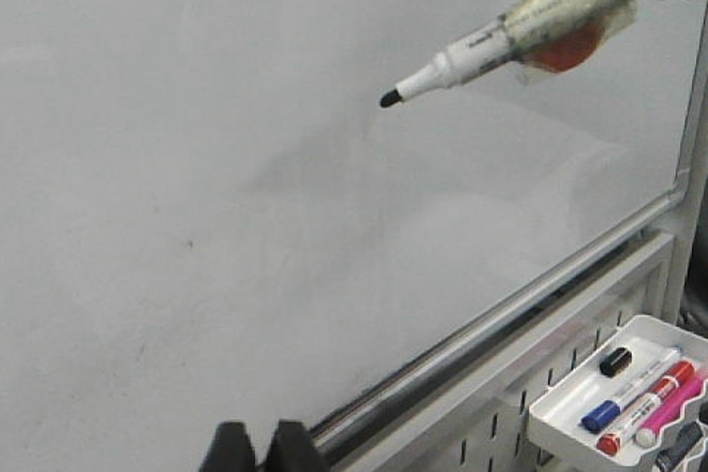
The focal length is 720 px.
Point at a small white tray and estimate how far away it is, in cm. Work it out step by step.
Location: (554, 428)
Endpoints: (589, 356), (674, 436)
Size in the image = √((674 - 589)² + (436 - 356)²) = 117 px
Actual size ≈ 10.0 cm
Depth = focal length · actual size / size in the image = 720 · 10.0 / 117 = 61.5 cm
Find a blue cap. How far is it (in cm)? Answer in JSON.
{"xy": [600, 418], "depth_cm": 58.1}
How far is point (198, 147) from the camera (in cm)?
27.8
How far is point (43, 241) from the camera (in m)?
0.247
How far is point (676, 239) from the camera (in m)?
0.670
